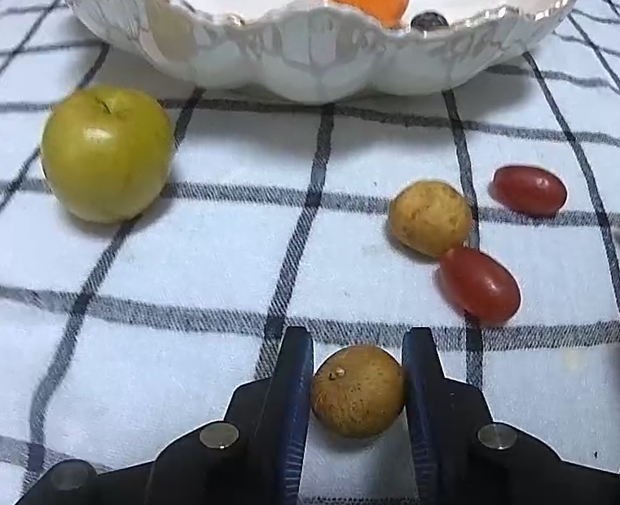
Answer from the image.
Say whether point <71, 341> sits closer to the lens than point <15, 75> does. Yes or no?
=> yes
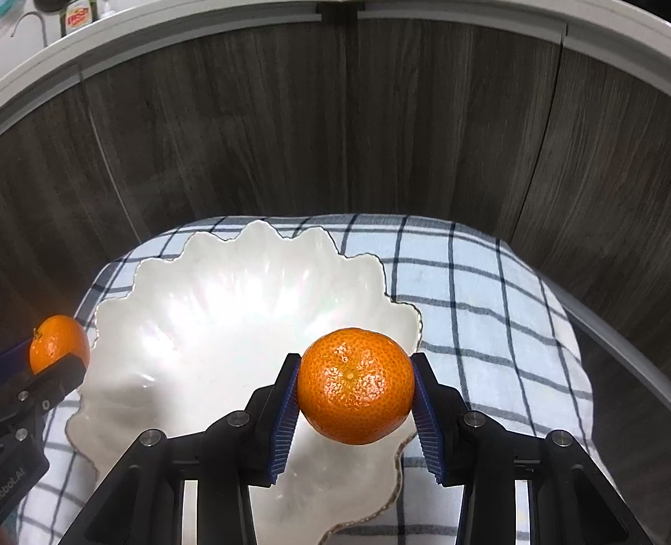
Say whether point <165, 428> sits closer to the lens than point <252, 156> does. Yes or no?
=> yes
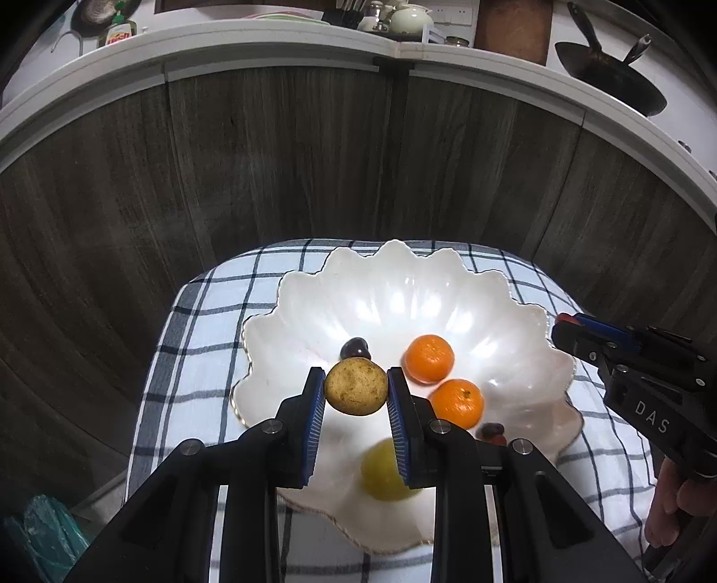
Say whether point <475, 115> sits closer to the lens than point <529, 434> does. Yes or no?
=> no
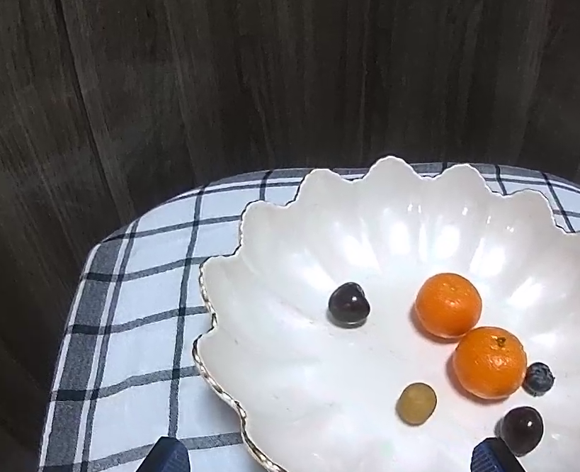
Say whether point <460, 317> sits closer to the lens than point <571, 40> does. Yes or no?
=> yes
